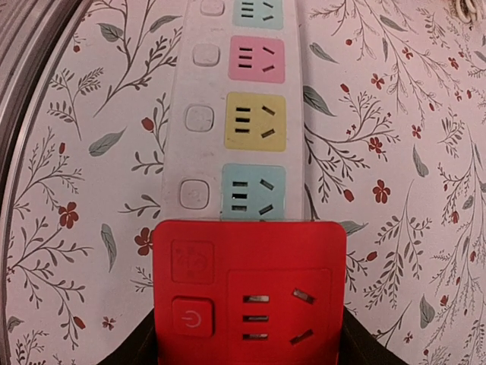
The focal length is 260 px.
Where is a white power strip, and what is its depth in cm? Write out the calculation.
Pixel: (235, 144)
Opposite edges: (171, 109), (302, 110)
Apparent size = sqrt((302 - 171)^2 + (110 - 109)^2) = 131 px
Physical size ≈ 7.5 cm
Depth = focal length * physical size / apparent size = 260 * 7.5 / 131 = 14.9 cm
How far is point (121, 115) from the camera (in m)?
0.164
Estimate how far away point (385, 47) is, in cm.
19.4
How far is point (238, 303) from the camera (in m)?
0.069
